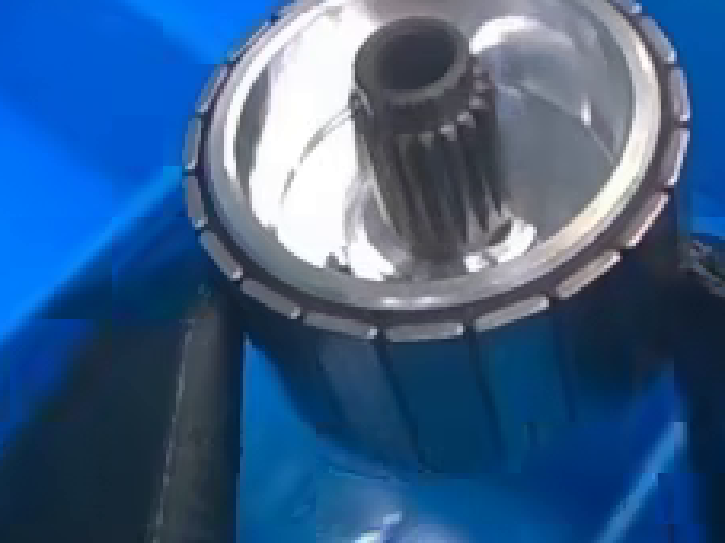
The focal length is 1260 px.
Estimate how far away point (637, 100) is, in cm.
9.3
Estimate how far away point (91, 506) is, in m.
0.072
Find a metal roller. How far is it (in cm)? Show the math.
Position in the image: (432, 164)
Endpoints: (247, 317), (683, 83)
Size in the image = √((683 - 247)² + (317 - 83)²) = 495 px
Physical size ≈ 3.7 cm
Distance from the camera = focal length × physical size / size in the image = 1260 × 3.7 / 495 = 9.4 cm
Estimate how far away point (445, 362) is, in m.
0.089
